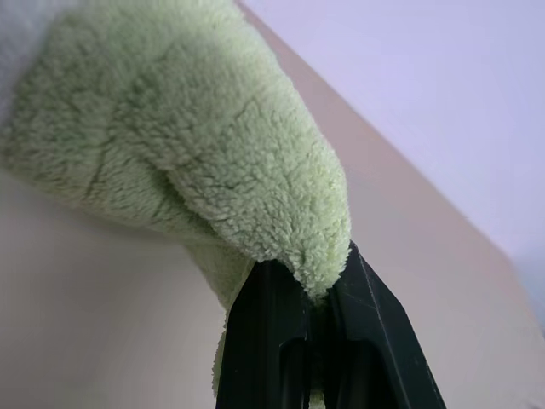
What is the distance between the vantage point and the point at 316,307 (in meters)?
0.065

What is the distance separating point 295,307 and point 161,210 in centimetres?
3.3

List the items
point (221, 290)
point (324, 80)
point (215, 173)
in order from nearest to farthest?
point (215, 173) → point (221, 290) → point (324, 80)

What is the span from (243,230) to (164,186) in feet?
0.059

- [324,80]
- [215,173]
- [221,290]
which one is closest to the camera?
[215,173]

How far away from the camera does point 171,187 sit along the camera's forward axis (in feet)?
0.217

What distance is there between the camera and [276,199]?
6.2 centimetres

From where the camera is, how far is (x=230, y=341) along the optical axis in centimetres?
5.8

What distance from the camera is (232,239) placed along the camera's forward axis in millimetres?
65

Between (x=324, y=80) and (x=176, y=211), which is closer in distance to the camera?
(x=176, y=211)

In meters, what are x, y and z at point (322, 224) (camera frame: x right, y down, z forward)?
(0.009, 0.003, 0.064)

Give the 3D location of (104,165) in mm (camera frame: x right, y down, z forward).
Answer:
(-31, -7, 61)

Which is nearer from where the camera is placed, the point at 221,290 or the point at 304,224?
the point at 304,224

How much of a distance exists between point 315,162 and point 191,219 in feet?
0.094

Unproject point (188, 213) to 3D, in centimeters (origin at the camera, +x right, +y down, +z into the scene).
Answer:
(-1.8, 0.1, 7.0)

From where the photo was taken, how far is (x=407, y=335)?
0.062m

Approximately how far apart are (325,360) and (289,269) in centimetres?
2.0

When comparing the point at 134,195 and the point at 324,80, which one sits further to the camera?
the point at 324,80

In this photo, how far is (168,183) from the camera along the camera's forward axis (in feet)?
0.215

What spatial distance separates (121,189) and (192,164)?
16 mm

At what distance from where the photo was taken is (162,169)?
62 mm

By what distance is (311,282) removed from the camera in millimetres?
64
